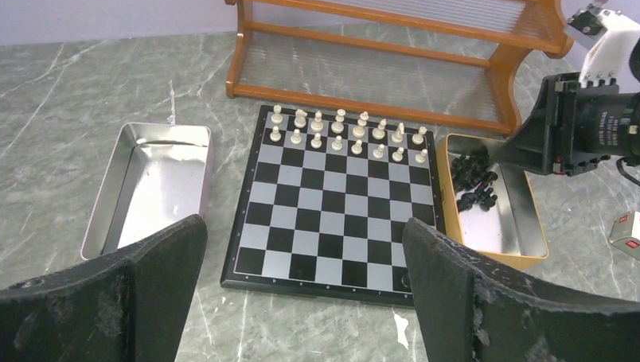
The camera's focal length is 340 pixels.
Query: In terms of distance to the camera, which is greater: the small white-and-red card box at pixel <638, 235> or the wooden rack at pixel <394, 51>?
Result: wooden rack
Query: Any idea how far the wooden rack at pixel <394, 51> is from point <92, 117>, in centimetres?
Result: 54.1
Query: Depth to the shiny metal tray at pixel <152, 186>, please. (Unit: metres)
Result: 0.462
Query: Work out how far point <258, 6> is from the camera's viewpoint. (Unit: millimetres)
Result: 640
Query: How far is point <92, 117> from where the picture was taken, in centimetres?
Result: 50.5
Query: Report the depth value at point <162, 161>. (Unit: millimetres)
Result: 485
